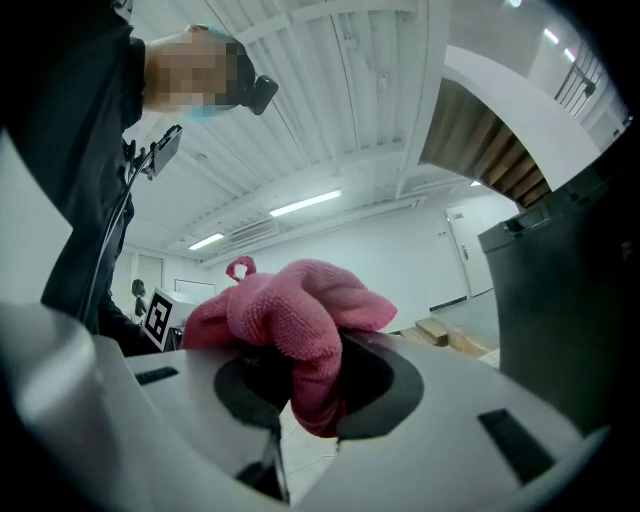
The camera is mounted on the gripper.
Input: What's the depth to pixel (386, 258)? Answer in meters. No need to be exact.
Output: I'd estimate 3.01 m.
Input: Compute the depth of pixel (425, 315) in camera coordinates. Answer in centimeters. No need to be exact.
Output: Around 254 cm.
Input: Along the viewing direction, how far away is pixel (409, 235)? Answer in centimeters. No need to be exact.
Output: I'd estimate 296 cm.
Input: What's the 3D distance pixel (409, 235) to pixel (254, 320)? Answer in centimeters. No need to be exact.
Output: Somewhere around 355 cm.
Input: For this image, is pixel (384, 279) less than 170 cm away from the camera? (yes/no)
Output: no
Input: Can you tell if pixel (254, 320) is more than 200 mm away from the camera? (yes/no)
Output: no
